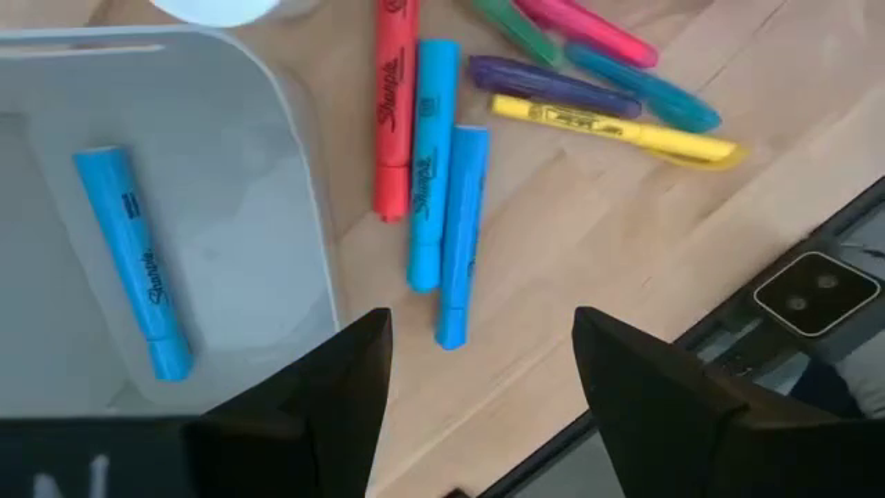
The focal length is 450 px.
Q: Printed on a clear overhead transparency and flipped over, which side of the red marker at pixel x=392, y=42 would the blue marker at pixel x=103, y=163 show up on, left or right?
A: right
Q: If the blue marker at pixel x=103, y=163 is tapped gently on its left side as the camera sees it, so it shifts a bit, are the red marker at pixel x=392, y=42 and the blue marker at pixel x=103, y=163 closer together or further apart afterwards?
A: closer together
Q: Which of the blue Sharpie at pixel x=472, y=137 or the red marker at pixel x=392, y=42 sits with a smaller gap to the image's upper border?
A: the red marker
